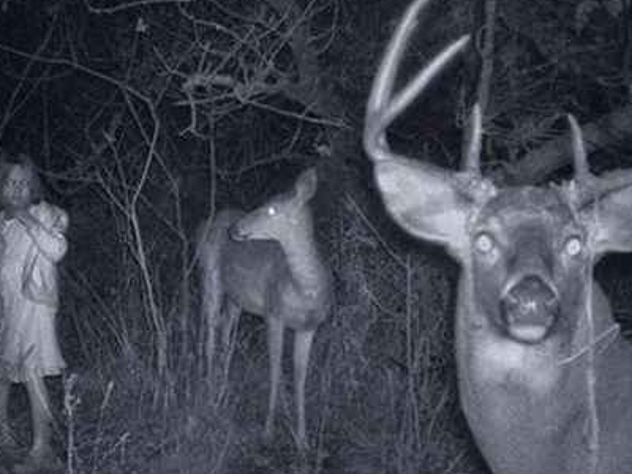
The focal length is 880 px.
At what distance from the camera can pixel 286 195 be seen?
665 centimetres

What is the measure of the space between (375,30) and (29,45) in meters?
3.94

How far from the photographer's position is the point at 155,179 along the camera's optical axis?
965 centimetres

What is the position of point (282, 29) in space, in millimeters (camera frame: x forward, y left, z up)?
(6639, 257, 1567)

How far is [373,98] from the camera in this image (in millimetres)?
3112

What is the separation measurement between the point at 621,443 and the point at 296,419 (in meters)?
4.06

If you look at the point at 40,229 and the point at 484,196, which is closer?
the point at 484,196

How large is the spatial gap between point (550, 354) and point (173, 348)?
4.94m

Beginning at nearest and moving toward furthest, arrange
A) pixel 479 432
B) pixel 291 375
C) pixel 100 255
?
pixel 479 432
pixel 291 375
pixel 100 255

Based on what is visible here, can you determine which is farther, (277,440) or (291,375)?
(291,375)

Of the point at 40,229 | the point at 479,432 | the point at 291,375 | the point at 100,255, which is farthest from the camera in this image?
the point at 100,255

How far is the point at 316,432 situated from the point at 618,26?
3625 mm

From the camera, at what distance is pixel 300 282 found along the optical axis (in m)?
6.56

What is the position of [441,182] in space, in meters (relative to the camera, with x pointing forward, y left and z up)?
(3.26, -0.46, 0.20)

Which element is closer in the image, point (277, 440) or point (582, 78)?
point (582, 78)

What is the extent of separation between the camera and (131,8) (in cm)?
804

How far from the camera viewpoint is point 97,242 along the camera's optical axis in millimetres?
10633

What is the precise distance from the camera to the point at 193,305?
8.52m

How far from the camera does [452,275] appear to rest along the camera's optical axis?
5.95 meters

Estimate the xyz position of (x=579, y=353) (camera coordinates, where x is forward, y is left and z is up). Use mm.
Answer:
(3024, -895, -396)

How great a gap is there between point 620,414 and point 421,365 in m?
3.05

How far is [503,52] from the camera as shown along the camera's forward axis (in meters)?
5.65

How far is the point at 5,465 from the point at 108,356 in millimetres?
1650
